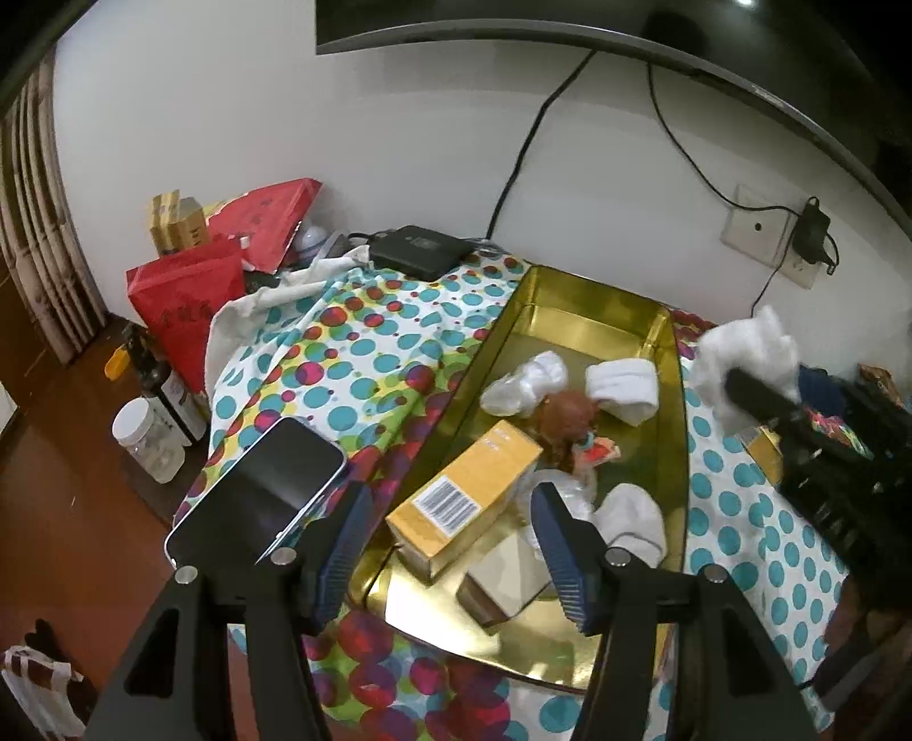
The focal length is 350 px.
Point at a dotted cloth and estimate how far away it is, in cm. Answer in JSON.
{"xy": [365, 354], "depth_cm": 30.5}
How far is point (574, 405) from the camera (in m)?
0.211
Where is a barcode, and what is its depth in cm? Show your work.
Pixel: (465, 496)
Edge pixels: (427, 487), (466, 525)
Apparent span = √((466 - 427)² + (525 - 487)²) = 54 px
Physical span ≈ 2.5 cm
Depth = focal length × physical span / apparent span = 350 × 2.5 / 54 = 16.2 cm
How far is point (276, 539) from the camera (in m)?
0.178
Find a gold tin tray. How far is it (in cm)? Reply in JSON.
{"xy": [599, 317], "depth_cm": 33.2}
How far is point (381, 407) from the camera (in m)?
0.258
